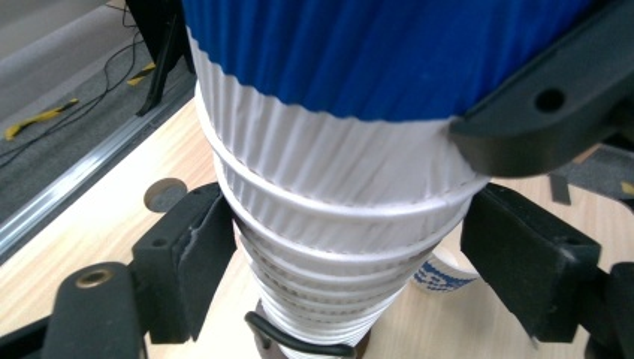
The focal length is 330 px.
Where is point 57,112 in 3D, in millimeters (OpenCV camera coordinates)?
(-1102, -282, 1364)

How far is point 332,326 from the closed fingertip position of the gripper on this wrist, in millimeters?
59

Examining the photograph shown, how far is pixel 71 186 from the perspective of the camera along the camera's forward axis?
3.759ft

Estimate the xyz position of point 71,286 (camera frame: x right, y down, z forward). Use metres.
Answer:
(-0.046, 0.020, 0.060)

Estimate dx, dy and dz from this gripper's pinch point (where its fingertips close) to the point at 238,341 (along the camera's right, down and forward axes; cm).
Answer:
(-8.2, 14.1, 18.1)

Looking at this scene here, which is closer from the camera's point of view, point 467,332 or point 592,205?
point 467,332

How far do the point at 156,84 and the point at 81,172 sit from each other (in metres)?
0.446

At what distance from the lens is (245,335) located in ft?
0.976

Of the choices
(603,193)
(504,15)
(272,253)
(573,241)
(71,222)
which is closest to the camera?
(504,15)

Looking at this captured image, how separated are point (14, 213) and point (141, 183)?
105.5cm

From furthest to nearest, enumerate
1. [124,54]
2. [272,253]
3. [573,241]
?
[124,54], [272,253], [573,241]

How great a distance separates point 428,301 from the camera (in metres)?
0.321

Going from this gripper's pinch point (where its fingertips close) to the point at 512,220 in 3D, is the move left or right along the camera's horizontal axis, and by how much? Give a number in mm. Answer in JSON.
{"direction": "right", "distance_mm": 37}

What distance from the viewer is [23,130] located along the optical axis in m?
1.295

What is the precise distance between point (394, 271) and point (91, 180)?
4.612ft

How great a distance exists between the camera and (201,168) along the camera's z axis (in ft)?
1.340

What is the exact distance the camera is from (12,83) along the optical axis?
4.727 feet

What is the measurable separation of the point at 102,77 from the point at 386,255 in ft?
6.015

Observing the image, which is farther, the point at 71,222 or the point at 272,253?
the point at 71,222

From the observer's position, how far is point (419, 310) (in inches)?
12.44

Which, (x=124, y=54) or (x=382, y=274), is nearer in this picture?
(x=382, y=274)

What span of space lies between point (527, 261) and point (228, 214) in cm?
7.5

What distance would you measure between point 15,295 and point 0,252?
0.972 metres

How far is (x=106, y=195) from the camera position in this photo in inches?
14.98

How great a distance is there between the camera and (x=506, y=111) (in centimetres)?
4.3

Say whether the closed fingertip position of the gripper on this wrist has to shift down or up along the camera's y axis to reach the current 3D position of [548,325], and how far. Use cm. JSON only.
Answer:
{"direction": "down", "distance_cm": 2.4}

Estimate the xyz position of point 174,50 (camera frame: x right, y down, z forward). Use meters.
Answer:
(-0.593, -0.536, 1.337)
